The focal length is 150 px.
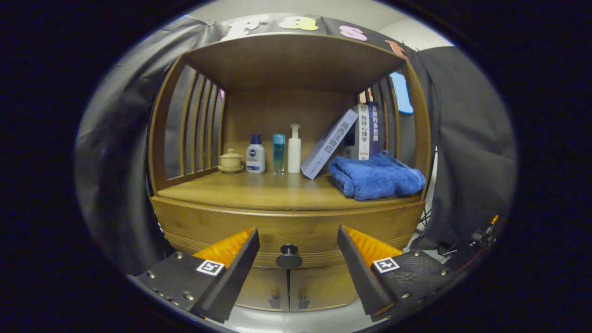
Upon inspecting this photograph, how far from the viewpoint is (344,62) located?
11.35 inches

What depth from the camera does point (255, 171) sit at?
1.535 ft

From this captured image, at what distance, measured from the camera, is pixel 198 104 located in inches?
12.14

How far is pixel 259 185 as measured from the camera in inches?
12.85

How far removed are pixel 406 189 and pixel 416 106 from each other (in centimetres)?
21.4

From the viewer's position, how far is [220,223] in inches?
7.86

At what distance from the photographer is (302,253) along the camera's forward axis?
8.51 inches

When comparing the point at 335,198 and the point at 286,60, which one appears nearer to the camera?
the point at 335,198

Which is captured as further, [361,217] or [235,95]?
[235,95]

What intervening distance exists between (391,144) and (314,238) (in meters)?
0.348

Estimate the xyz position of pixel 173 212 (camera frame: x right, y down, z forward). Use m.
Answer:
(-0.226, 0.082, 0.192)

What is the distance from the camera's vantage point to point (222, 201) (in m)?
0.211

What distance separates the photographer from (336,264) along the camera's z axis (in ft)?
0.747

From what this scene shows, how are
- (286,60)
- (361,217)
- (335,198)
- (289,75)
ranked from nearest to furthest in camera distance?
(361,217) → (335,198) → (286,60) → (289,75)

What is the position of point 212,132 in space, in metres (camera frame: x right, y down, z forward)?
(-0.285, -0.154, 0.425)

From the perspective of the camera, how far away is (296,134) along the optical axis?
502mm

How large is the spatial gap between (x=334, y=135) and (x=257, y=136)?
0.238 metres

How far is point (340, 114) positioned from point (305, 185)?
397mm

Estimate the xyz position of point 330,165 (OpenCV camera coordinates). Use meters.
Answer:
(0.082, -0.022, 0.388)

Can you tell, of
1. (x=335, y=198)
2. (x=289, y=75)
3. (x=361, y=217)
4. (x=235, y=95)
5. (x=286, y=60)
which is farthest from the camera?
(x=235, y=95)

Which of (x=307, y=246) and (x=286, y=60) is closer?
(x=307, y=246)

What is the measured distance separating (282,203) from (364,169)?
15.6 cm

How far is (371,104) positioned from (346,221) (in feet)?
1.299
